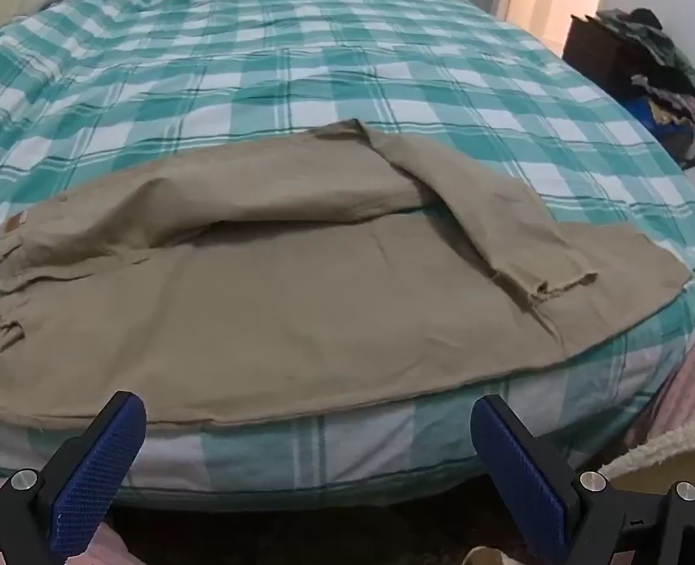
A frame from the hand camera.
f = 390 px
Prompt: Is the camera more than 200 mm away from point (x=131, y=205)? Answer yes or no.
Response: Yes

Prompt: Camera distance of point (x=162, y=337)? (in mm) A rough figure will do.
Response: Roughly 322 mm

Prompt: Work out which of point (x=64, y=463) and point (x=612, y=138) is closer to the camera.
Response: Point (x=64, y=463)

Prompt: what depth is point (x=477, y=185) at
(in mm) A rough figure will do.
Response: Roughly 443 mm

